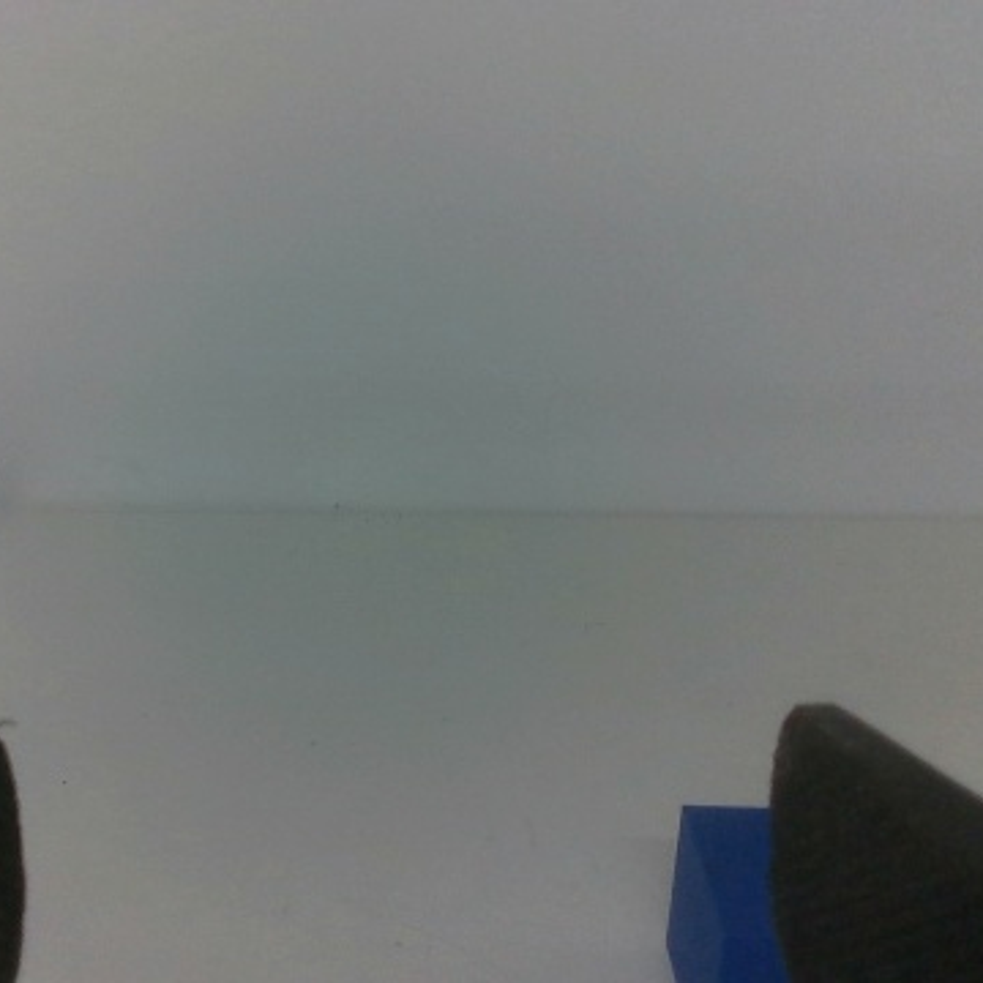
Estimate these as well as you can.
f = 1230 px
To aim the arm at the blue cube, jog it 8.9 centimetres to the right and 14.7 centimetres down.
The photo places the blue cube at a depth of 31.4 centimetres.
